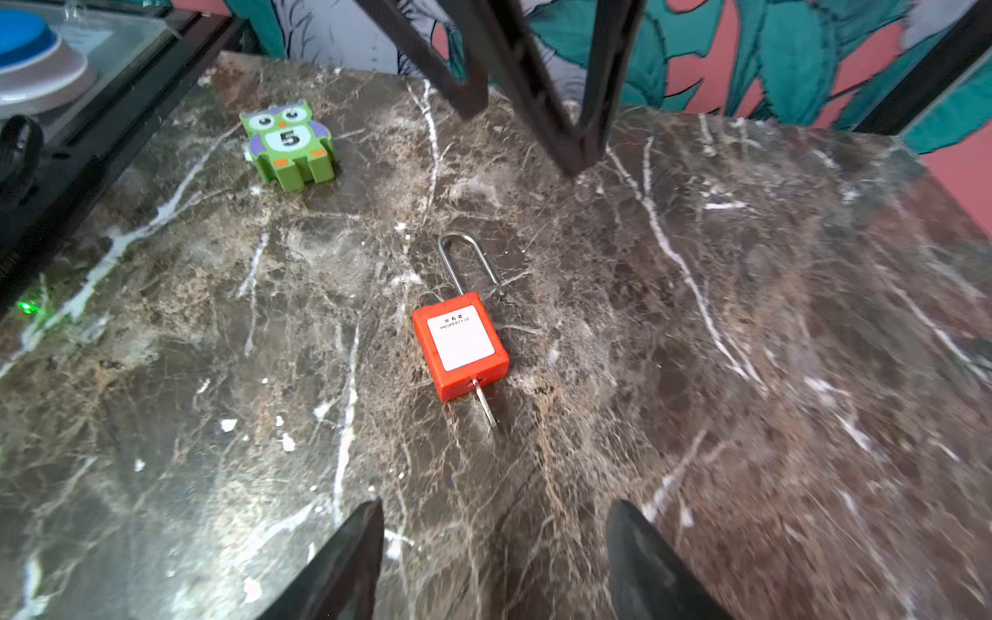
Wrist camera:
(1) Which direction, left or right from the camera's perspective, does the padlock at pixel (460, 344) travel if someone pushes it directly toward the green owl block at pixel (287, 145)?
Solution: left
(2) In image pixel coordinates, with x growing rightward, does the green owl block at pixel (287, 145) have a larger x value than the silver key at pixel (483, 402)?
Solution: no
(3) With y measured downward from the top of the image, whose center has the lower y number, the green owl block at pixel (287, 145) or the silver key at pixel (483, 402)?
Solution: the green owl block
(4) If a waterline drawn on the image rose steadily from its bottom edge, which of the green owl block at pixel (287, 145) or the silver key at pixel (483, 402) would it reach first?
Solution: the silver key
